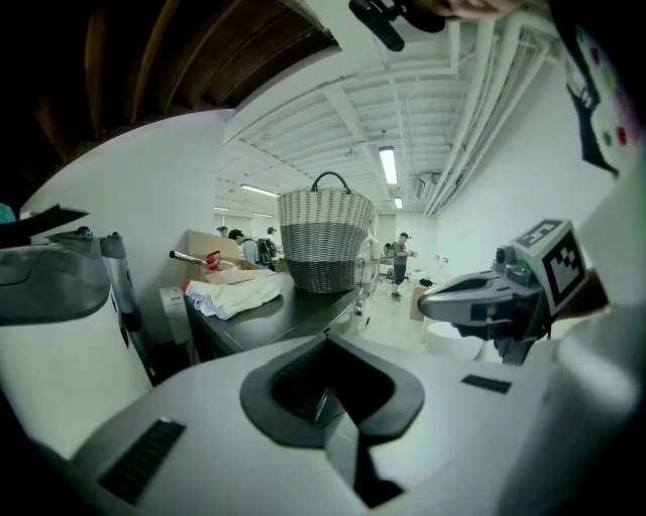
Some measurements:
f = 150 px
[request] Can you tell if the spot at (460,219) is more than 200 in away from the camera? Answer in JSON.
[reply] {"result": false}
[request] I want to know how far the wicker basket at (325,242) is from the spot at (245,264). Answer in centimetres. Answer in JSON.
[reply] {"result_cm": 117.5}
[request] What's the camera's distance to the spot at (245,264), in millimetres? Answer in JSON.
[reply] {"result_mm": 1440}
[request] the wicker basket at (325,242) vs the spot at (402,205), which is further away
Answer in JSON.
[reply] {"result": "spot at (402,205)"}
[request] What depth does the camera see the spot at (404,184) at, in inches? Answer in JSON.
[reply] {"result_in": 120.3}
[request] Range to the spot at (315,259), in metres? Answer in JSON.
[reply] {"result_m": 0.591}
